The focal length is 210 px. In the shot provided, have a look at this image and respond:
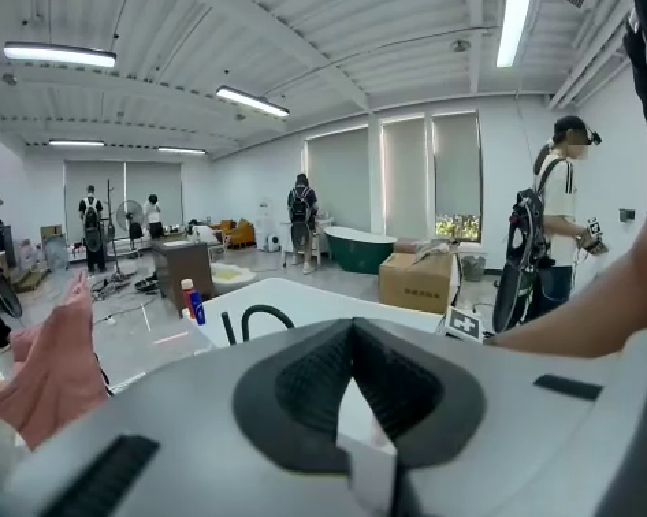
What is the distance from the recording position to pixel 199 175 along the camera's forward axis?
205.38 inches

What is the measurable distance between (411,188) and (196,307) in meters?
3.350

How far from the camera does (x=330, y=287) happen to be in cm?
286.1

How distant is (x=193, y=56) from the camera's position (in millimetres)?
1472

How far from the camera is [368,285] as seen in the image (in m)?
2.843

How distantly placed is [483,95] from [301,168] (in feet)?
11.913

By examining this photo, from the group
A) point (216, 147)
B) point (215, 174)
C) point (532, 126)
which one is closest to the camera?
point (532, 126)

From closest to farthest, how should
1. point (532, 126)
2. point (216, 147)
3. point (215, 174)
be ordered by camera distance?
1. point (532, 126)
2. point (216, 147)
3. point (215, 174)

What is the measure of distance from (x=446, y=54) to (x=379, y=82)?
107.5 centimetres

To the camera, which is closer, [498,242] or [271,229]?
[498,242]

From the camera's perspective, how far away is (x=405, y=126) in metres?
2.873

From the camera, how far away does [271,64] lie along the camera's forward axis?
6.065ft

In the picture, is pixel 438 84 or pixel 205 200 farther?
pixel 205 200

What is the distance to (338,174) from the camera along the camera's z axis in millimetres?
3809

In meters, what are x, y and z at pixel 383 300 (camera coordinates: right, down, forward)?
(0.644, 0.467, 2.202)

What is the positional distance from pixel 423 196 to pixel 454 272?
6.004ft

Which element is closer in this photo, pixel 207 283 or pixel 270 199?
pixel 207 283

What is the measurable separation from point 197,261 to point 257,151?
3.688 meters

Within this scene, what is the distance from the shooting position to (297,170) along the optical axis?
423.3 centimetres

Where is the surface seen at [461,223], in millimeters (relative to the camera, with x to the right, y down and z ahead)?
(2247, -507, 2893)

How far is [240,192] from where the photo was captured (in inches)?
210.81

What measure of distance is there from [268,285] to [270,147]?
4148 millimetres

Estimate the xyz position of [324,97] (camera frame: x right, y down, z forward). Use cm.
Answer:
(-3.9, -262.9, 277.5)
